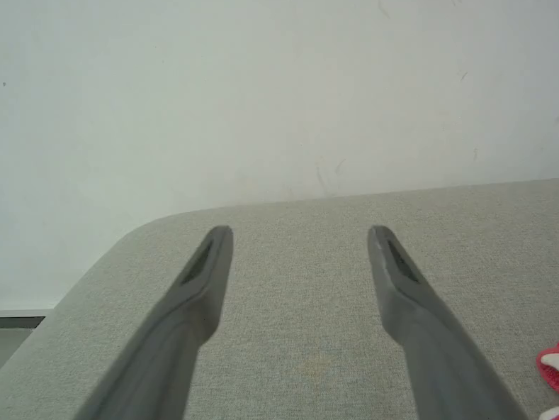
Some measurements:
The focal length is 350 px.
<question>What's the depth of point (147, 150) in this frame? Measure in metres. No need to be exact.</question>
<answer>0.65 metres</answer>
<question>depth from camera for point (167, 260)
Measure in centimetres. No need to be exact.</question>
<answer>41 centimetres</answer>
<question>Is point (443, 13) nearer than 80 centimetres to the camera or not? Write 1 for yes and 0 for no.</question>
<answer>1</answer>
